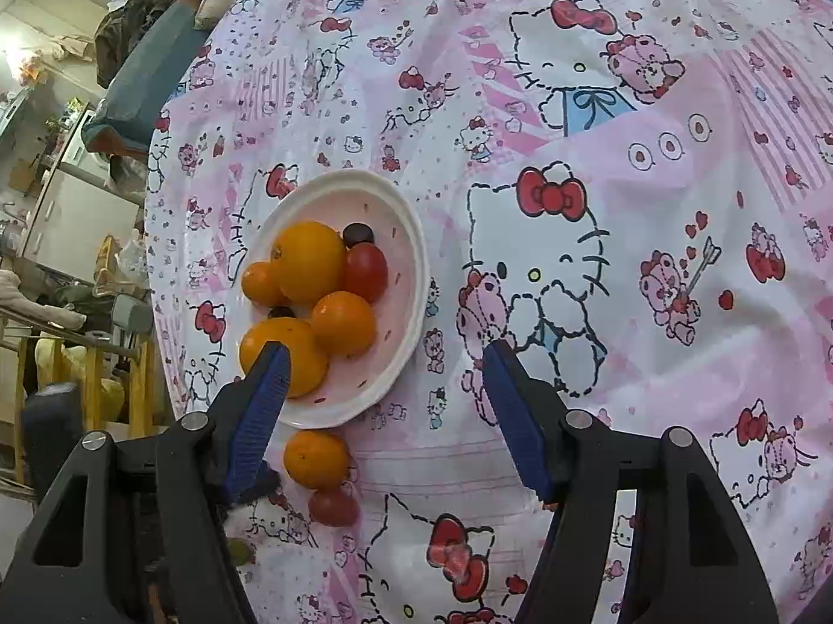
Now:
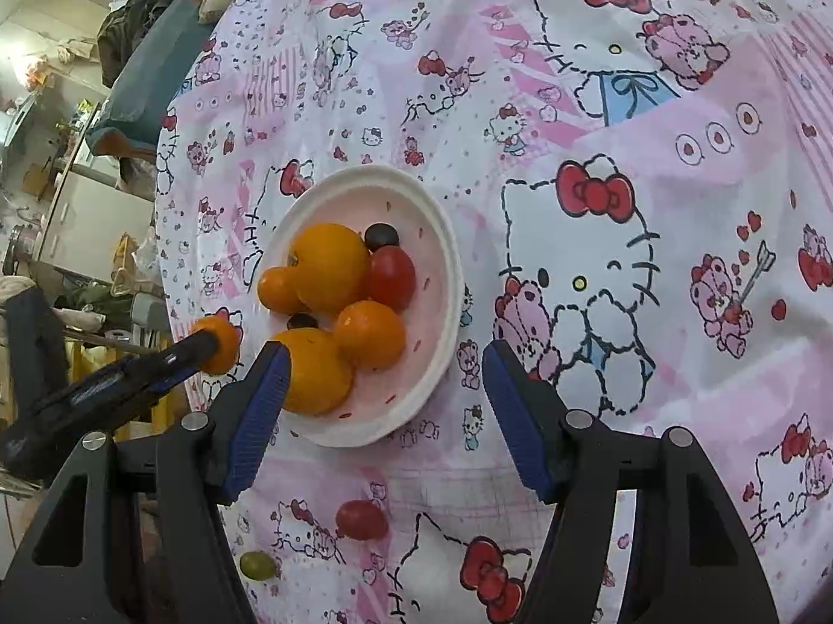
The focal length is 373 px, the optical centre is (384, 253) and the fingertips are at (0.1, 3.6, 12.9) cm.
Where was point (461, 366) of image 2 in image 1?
[427, 352]
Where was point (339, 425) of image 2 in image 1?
[314, 409]
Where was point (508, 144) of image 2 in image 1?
[475, 152]
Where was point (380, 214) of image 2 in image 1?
[358, 215]
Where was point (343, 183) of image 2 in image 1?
[325, 186]
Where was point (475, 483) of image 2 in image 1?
[439, 461]
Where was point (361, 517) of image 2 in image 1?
[334, 504]
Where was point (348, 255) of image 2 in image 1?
[327, 252]
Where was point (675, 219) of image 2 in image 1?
[626, 219]
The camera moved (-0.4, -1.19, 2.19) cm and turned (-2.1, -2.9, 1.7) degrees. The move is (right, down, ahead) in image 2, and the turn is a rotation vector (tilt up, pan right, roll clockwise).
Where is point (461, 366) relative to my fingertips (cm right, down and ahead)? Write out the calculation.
Match in image 1: (427, 352)
Lens distortion: too large to triangulate
Estimated depth ≈ 20.0 cm
Right of the camera ≈ 4.3 cm
Down from the camera ≈ 6.4 cm
Offset = (right, down, depth) - fingertips = (4.3, 6.4, 20.0) - (0.1, 3.6, 12.9) = (4.2, 2.8, 7.1) cm
Between the fingers? no
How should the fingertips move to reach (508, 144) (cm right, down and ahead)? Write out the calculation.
Match in image 1: (475, 152)
Lens distortion: too large to triangulate
Estimated depth ≈ 20.6 cm
Right of the camera ≈ 7.4 cm
Down from the camera ≈ -6.4 cm
Offset = (right, down, depth) - fingertips = (7.4, -6.4, 20.6) - (0.1, 3.6, 12.9) = (7.3, -10.0, 7.7) cm
Between the fingers? no
